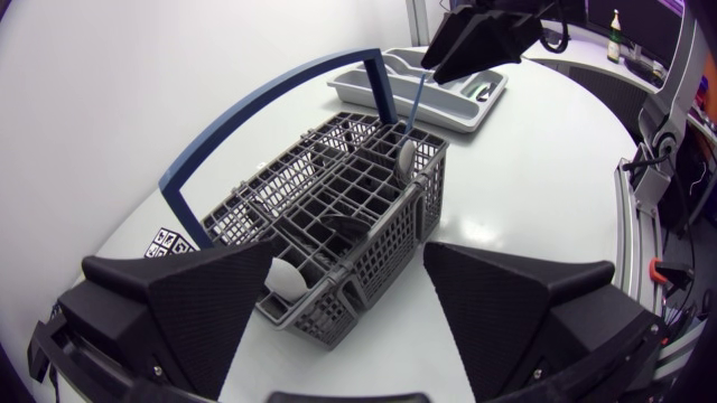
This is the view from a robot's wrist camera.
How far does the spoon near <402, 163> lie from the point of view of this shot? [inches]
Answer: 7.9in
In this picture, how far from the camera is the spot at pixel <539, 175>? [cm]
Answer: 31.0cm
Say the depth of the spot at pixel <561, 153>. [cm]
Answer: 32.6cm
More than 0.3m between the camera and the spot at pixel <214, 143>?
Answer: no
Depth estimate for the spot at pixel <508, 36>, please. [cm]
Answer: 15.4cm
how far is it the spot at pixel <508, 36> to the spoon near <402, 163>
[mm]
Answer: 147mm
